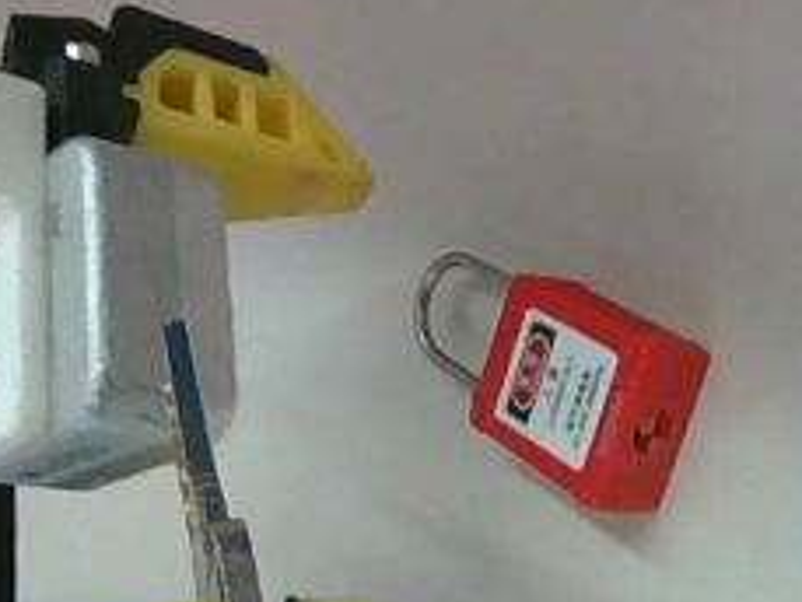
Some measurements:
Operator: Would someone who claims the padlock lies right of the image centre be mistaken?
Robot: no
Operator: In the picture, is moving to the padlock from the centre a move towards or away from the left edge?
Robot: away from
